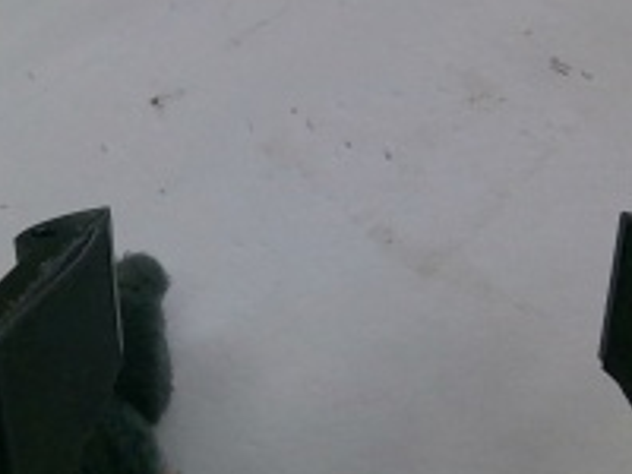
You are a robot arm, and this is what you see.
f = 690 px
Pixel x=494, y=165: how much farther than the grey-green fuzzy tuft at x=131, y=440?
A) 0.078 meters B) 0.123 meters
A) 0.078 meters
Depth-wise, pixel x=526, y=383 or pixel x=36, y=48: which comes first?
A) pixel x=526, y=383 B) pixel x=36, y=48
A) pixel x=526, y=383
Pixel x=598, y=311 — depth?
A) 0.115 meters B) 0.070 meters C) 0.188 meters
C) 0.188 meters
Is pixel x=371, y=279 nearer to the point the photo was taken from than pixel x=497, y=39?
A) Yes B) No
A) Yes
So how far away from us is pixel x=36, y=270 in this picture?
A) 0.081 meters B) 0.321 meters C) 0.641 meters D) 0.161 meters
A) 0.081 meters
